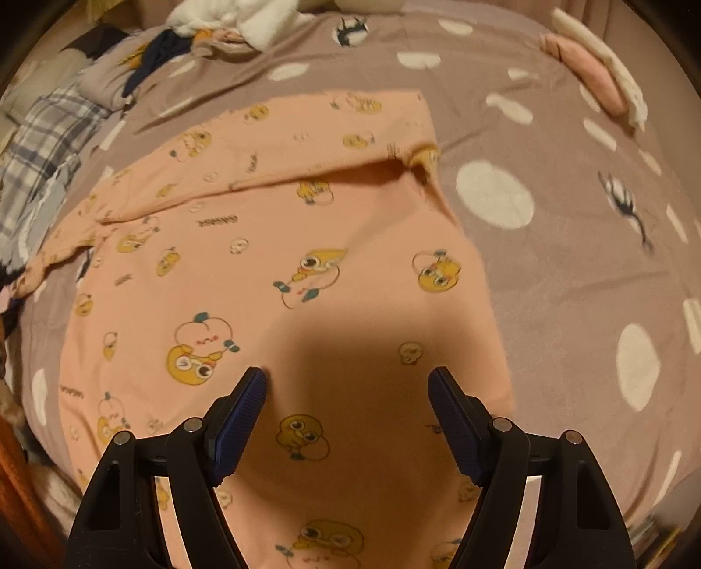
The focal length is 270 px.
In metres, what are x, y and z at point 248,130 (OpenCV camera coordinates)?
(-0.097, -0.162, 0.208)

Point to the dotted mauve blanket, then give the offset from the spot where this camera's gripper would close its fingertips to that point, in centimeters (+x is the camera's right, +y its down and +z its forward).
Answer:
[548,262], offset (13.5, -6.2, 1.8)

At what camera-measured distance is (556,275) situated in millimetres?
143

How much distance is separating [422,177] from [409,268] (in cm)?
6.8

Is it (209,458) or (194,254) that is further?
(194,254)

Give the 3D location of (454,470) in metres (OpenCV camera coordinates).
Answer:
(0.050, 0.082, 0.104)

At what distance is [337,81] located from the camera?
26.3 centimetres

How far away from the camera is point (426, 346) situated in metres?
0.129

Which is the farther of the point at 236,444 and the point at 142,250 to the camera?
the point at 142,250

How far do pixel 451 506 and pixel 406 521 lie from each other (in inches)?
0.92

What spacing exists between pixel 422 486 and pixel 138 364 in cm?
18.1

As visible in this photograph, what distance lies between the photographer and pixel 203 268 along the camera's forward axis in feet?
0.512

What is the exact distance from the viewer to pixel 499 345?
0.123m

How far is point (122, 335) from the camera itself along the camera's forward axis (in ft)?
0.469

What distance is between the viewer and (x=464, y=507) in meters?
0.095

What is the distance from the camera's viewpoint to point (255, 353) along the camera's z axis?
5.29 inches

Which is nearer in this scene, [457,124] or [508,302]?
[508,302]

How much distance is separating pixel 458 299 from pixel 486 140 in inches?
7.07
